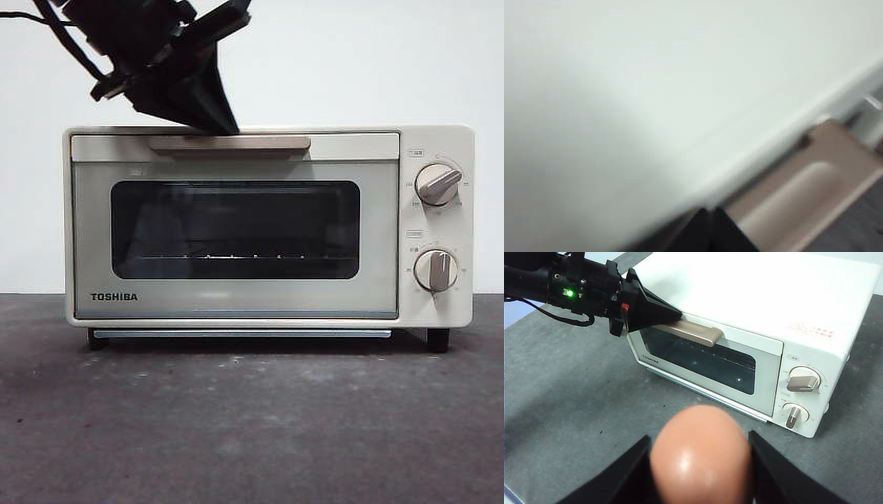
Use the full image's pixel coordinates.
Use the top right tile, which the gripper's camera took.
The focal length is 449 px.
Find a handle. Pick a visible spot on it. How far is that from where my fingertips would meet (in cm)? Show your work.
Where the fingertips would meet: pixel (715, 220), depth ≈ 12.3 cm
Handle: pixel (808, 196), depth ≈ 13.6 cm
Ahead = object depth − fingertip depth = 13.6 − 12.3 = 1.3 cm
Right of the fingertips ≈ 2.8 cm
Down from the fingertips ≈ -0.4 cm
Distance = √(ahead² + right² + down²) = √(1.3² + 2.8² + (-0.4)²) = 3.1 cm
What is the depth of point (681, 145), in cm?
12.8
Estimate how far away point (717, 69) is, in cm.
14.5
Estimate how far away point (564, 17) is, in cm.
15.1
